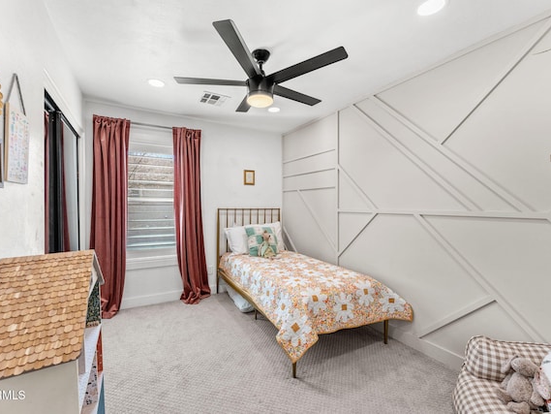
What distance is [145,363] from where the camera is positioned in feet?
7.02

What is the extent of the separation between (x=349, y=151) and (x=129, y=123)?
2861 millimetres

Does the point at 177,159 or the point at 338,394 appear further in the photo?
the point at 177,159

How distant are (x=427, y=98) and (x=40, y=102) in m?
3.00

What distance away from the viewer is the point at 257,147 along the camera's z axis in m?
4.23

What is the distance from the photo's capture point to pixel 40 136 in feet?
4.87

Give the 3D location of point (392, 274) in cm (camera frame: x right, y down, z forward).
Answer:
(121, 70, 266)

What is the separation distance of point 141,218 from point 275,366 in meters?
2.55

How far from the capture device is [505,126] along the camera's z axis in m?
1.93

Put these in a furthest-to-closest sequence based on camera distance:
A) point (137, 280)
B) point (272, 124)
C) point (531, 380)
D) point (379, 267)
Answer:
point (272, 124) → point (137, 280) → point (379, 267) → point (531, 380)

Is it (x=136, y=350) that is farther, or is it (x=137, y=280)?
(x=137, y=280)

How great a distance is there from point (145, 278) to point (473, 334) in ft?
11.8

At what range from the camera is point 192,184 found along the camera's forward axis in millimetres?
3559

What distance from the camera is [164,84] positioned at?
265 cm

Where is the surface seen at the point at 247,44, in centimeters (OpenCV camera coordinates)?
(-23, -129, 198)

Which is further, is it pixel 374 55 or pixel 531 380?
pixel 374 55

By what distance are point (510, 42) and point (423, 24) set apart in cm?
65

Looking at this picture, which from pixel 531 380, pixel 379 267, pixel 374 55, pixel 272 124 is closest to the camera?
pixel 531 380

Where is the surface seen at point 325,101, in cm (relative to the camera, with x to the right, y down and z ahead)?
(61, -129, 309)

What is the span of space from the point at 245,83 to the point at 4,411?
82.4 inches

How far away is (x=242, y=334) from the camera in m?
2.67

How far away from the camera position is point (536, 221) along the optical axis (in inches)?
70.9

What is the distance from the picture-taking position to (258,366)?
2.14 metres
